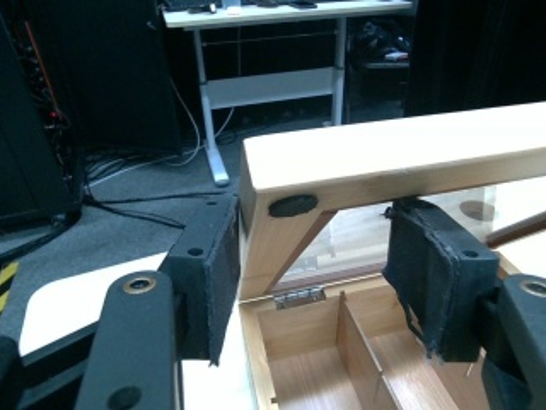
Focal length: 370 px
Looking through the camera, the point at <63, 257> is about 134.9cm away.
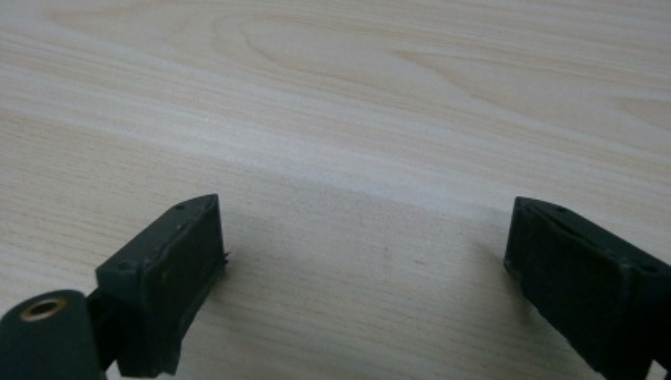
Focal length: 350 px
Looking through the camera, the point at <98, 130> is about 14.7cm away.
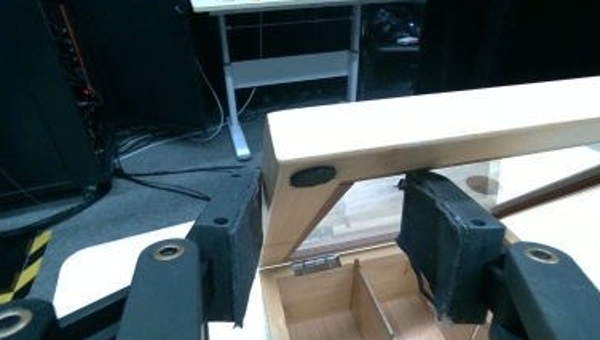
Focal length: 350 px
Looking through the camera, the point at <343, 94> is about 238.0cm away.
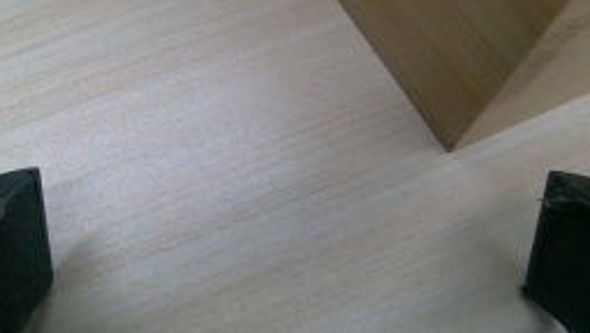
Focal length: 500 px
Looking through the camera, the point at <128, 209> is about 10.2cm away.
